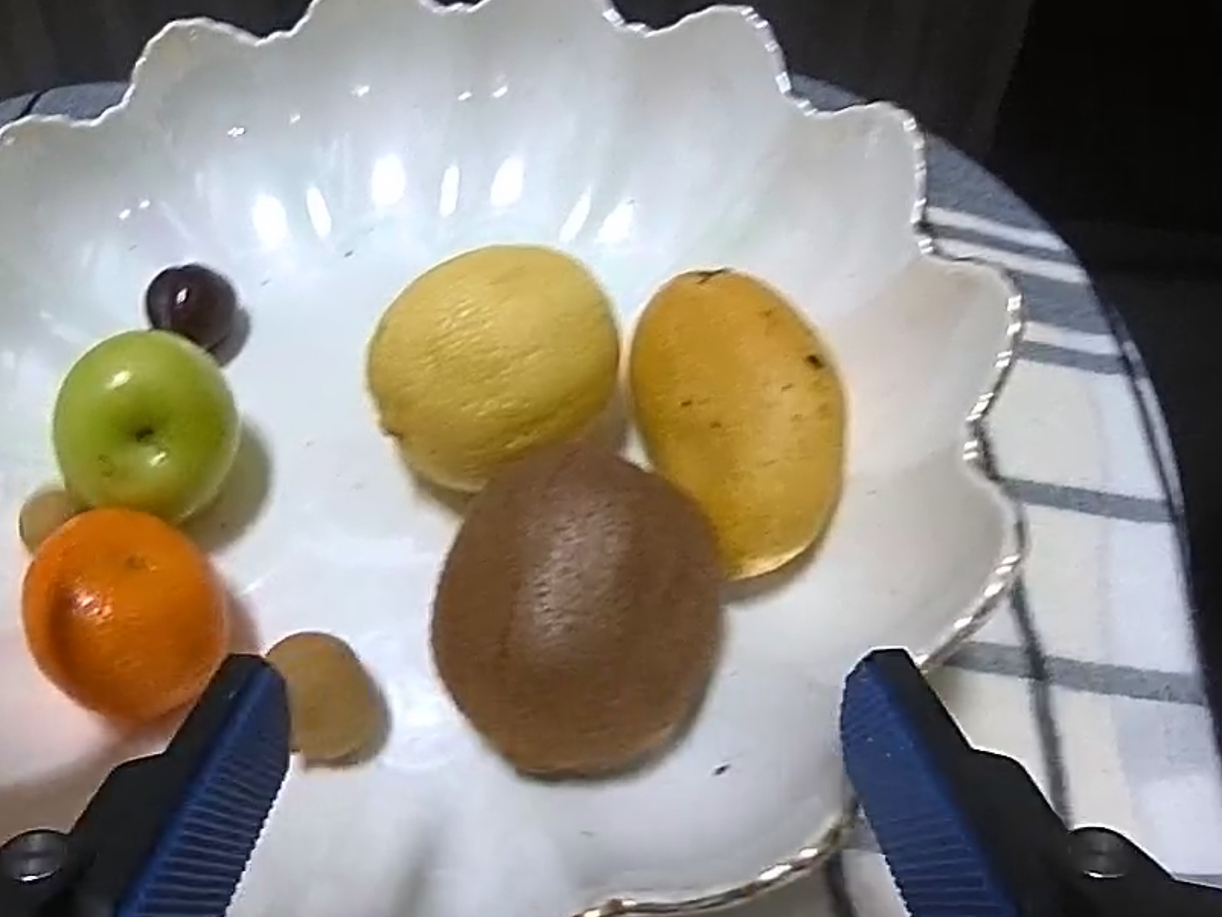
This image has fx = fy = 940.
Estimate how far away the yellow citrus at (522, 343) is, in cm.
21.5
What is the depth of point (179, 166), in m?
0.275
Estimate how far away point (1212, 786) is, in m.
0.186
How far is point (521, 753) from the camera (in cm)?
17.5
